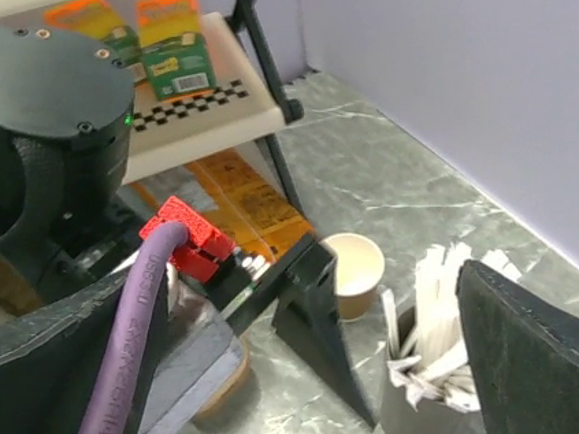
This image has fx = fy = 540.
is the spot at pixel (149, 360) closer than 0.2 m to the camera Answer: yes
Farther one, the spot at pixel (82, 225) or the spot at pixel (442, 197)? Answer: the spot at pixel (442, 197)
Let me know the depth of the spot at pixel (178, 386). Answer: approx. 0.171 m
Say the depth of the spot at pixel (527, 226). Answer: approx. 0.765 m
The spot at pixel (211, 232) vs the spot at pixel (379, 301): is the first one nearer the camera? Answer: yes
